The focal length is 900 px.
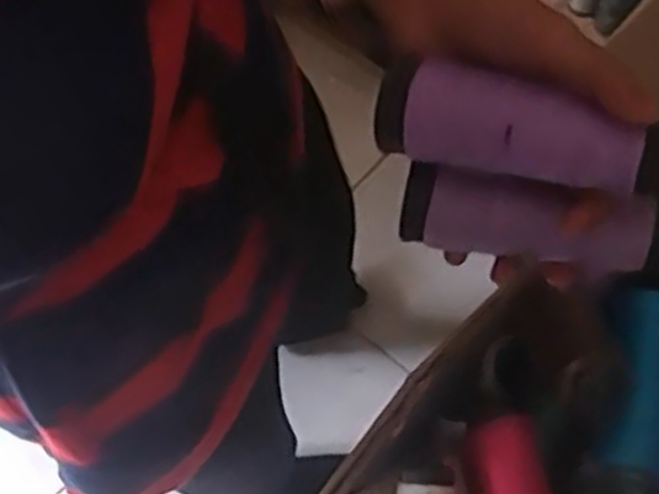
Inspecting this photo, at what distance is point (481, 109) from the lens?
36.6 cm

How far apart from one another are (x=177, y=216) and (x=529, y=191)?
0.158 metres

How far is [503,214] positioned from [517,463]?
183 mm

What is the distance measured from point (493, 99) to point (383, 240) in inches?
41.95

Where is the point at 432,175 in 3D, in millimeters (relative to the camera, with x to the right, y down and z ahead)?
(46, -32, 400)

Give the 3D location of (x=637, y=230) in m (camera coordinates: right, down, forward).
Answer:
(0.131, -0.007, 0.379)

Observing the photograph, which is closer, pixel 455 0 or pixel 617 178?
pixel 617 178

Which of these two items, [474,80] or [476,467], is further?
[476,467]

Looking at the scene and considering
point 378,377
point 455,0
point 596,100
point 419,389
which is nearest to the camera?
point 596,100

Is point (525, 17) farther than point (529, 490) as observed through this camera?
No

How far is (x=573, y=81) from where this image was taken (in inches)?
13.82

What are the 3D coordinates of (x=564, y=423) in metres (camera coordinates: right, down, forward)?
(0.140, 0.105, 0.527)

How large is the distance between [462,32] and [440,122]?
0.141ft

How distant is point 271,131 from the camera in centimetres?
45.9

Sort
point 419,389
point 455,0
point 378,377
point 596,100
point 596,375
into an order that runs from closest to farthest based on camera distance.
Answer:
point 596,100
point 455,0
point 596,375
point 419,389
point 378,377

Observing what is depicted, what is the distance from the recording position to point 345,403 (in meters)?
1.297

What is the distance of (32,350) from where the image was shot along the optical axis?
0.409m

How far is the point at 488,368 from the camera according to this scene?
60.3 cm

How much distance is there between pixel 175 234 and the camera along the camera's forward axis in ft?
1.390

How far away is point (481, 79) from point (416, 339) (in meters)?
1.059

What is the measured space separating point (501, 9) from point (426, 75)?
4.0 centimetres

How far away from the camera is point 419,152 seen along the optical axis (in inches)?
15.14

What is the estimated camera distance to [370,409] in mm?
1296
